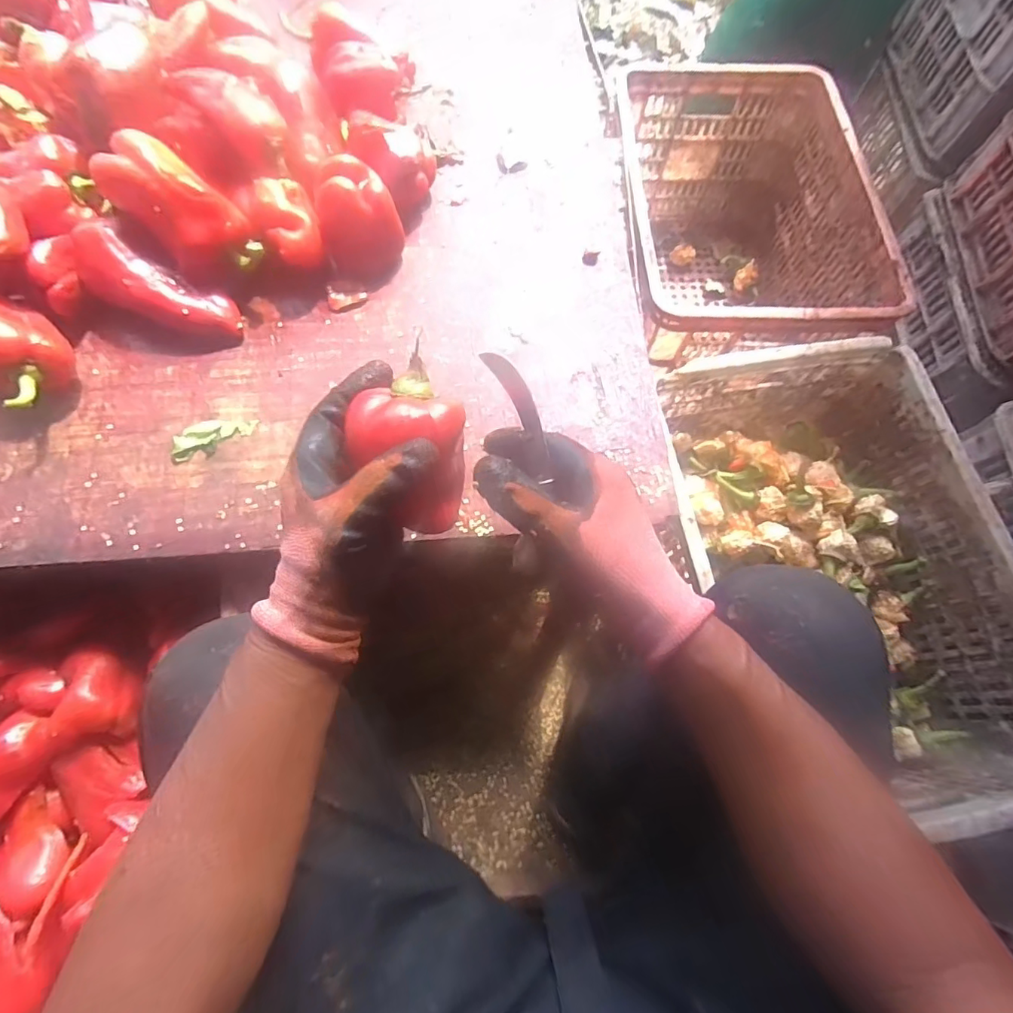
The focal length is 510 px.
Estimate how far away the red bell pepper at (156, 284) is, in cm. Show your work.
Edges: (70, 238), (239, 341)
Physical size ≈ 19.7 cm
Size in pixels = √((239 - 70)² + (341 - 238)²) = 198 px
Depth = focal length · physical size / size in pixels = 510 · 19.7 / 198 = 50.7 cm
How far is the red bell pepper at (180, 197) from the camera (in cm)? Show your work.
Edges: (111, 139), (243, 267)
Physical size ≈ 17.9 cm
Size in pixels = √((243 - 111)² + (267 - 139)²) = 184 px
Depth = focal length · physical size / size in pixels = 510 · 17.9 / 184 = 49.6 cm
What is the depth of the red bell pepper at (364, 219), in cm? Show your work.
Edges: (343, 153), (375, 284)
Physical size ≈ 14.3 cm
Size in pixels = √((375 - 343)² + (284 - 153)²) = 135 px
Depth = focal length · physical size / size in pixels = 510 · 14.3 / 135 = 54.0 cm
